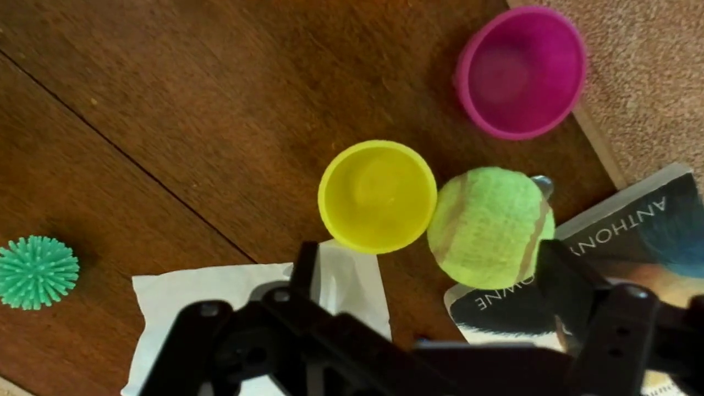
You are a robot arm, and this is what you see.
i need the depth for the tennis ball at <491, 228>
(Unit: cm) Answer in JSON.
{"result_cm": 18.5}
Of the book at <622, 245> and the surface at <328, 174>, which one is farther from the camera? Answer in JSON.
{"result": "book at <622, 245>"}
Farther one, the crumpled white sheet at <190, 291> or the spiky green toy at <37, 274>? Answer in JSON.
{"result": "crumpled white sheet"}
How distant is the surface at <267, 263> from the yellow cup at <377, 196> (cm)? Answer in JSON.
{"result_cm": 7.9}
